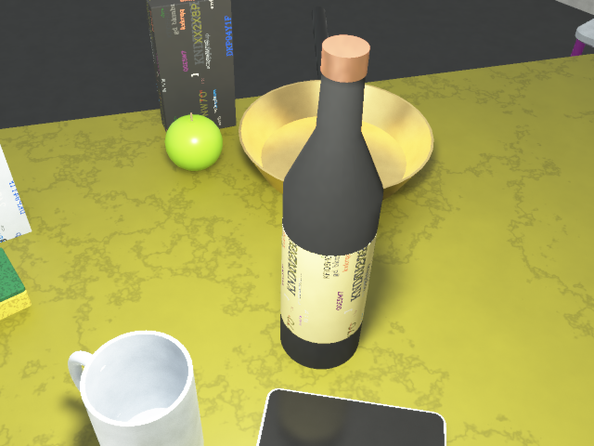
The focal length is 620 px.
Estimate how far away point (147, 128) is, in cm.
83.5
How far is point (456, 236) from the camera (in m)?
0.701
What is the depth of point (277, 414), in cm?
52.5
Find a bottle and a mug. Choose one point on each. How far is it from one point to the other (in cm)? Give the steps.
Bottle: pixel (330, 218), depth ≈ 44.1 cm
Mug: pixel (139, 391), depth ≈ 50.7 cm
Gap in the image plane ≈ 20.7 cm
Depth gap = 50.7 − 44.1 = 6.6 cm
Straight-line distance = √(gap in the image plane² + depth gap²) = √(20.7² + 6.6²) = 21.7 cm
